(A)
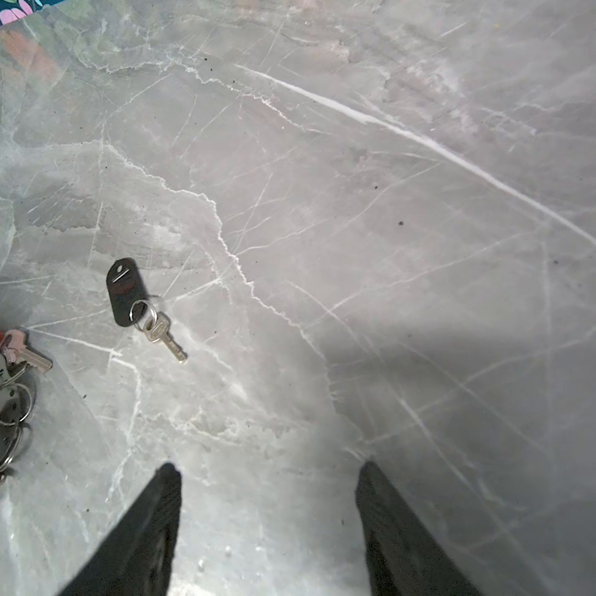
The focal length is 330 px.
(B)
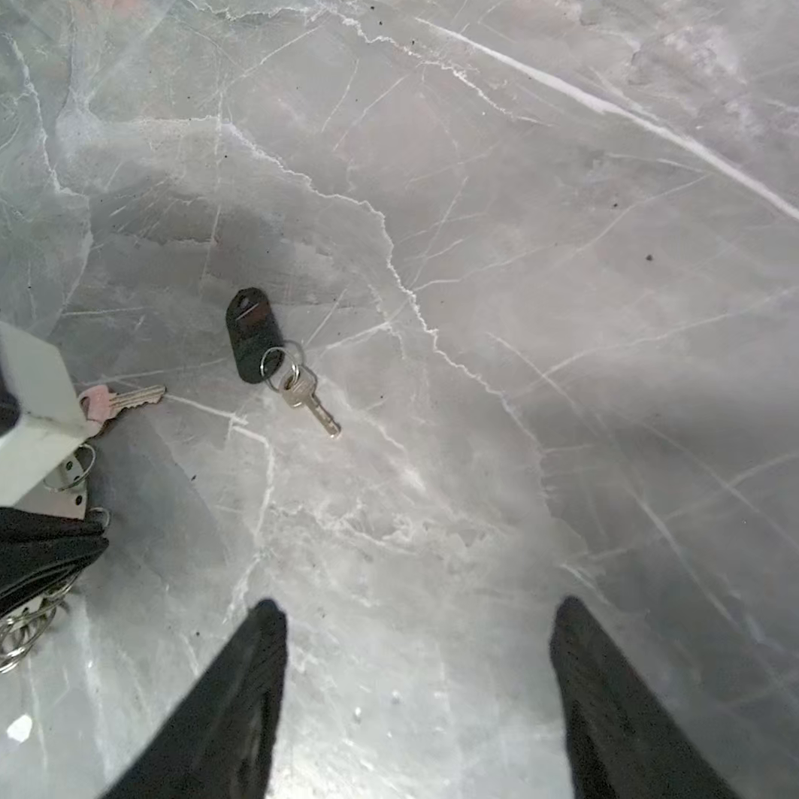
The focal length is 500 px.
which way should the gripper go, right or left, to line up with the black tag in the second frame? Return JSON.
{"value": "left"}
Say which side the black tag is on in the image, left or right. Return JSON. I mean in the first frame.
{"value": "left"}
